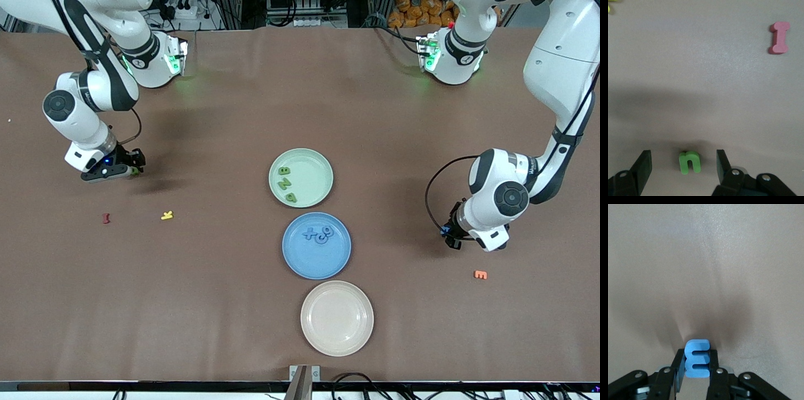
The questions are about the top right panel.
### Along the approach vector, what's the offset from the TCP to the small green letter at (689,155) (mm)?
12 millimetres forward.

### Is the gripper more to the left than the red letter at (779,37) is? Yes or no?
yes

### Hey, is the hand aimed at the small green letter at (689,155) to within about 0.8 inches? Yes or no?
yes

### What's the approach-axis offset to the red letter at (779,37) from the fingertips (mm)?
Roughly 14 millimetres.

